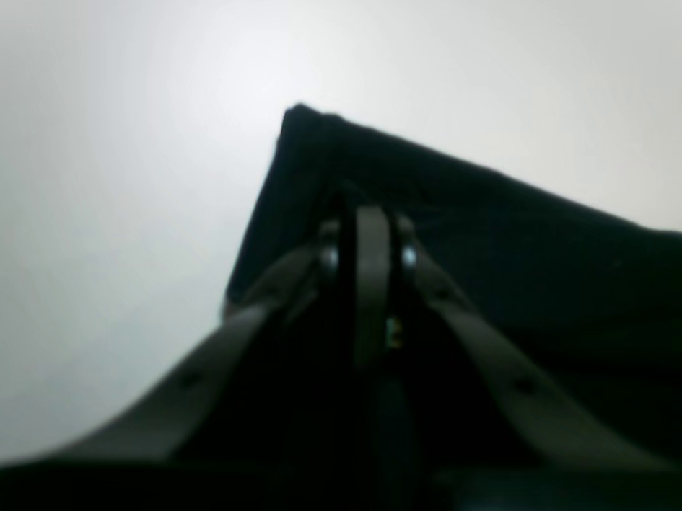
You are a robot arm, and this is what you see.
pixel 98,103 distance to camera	13 cm
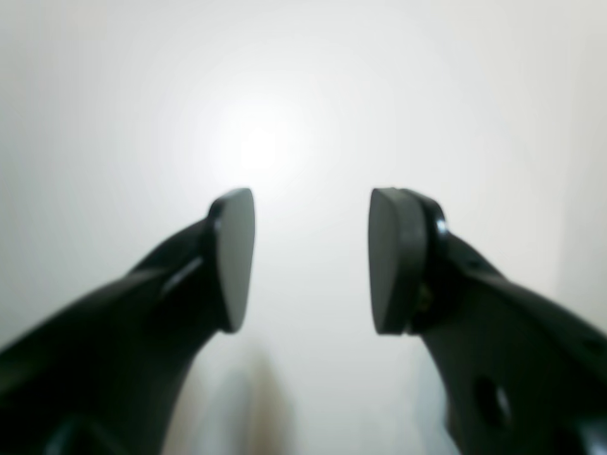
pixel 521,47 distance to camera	33 cm
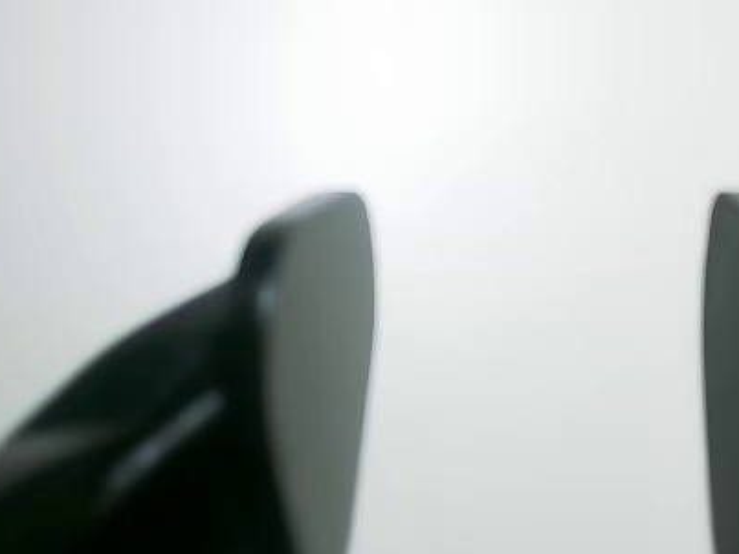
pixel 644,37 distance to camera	26 cm
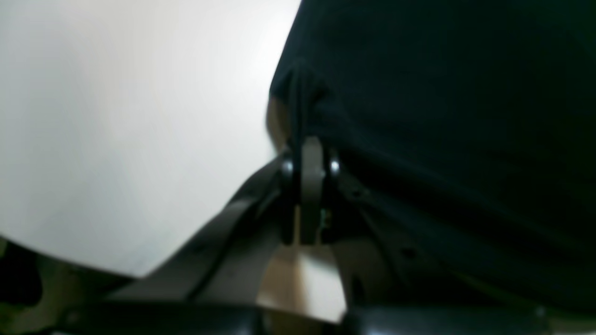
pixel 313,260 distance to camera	15 cm
